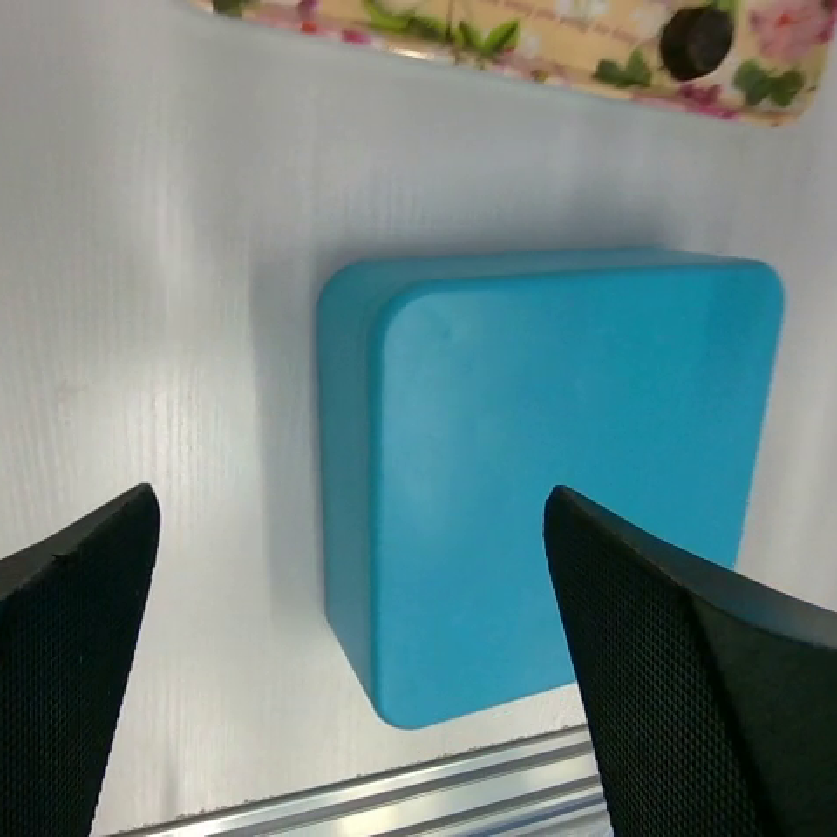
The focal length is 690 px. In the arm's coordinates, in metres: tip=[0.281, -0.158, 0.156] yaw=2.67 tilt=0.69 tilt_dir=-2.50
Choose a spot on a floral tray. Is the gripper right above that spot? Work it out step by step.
Floral tray: at (731, 60)
Spot straight below the gripper: (233, 381)
Gap right in the image ≈ 0.227 m
Gap up in the image ≈ 0.134 m
Image right, in the arm's axes = (cos(yaw), sin(yaw)) = (cos(2.67), sin(2.67)) = (-0.891, 0.454)
Image up, in the arm's axes = (-sin(yaw), cos(yaw)) = (-0.454, -0.891)
Move = gap right · image right + gap up · image up = 0.227 · (-0.891, 0.454) + 0.134 · (-0.454, -0.891) = (-0.263, -0.016) m
Goal = tip + move = (0.281, -0.158) + (-0.263, -0.016) = (0.018, -0.174) m
Length of the move = √((-0.263)² + (-0.016)²) = 0.263 m
Lined up (within 0.02 m)? 0.263 ≥ 0.02, so no
